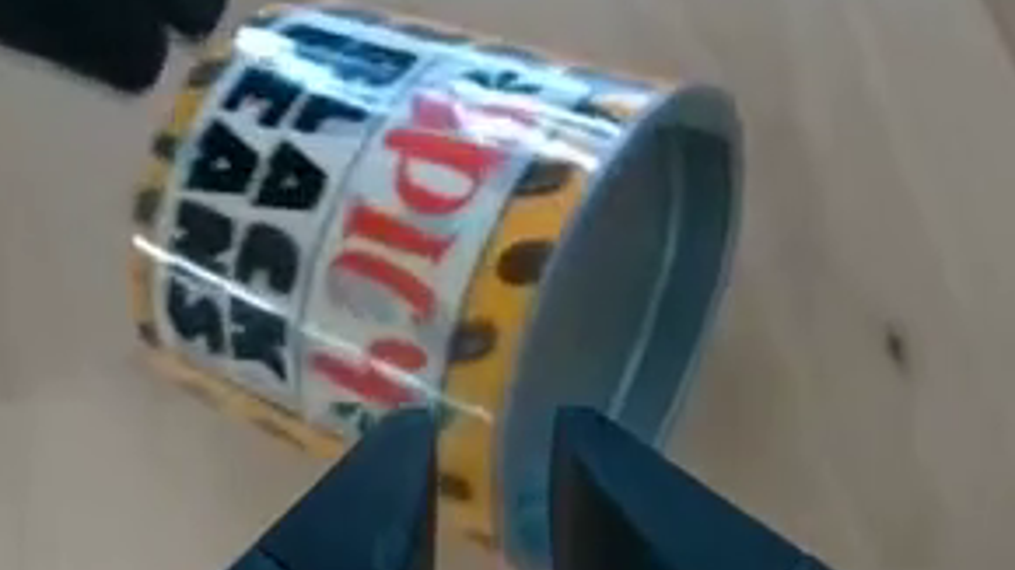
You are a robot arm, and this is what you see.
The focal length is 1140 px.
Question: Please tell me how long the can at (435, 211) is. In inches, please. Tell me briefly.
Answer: Estimated 3.1 inches.

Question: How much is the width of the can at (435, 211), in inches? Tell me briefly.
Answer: Best guess: 2.2 inches.

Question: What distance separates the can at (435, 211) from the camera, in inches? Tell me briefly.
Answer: 4.9 inches or so.

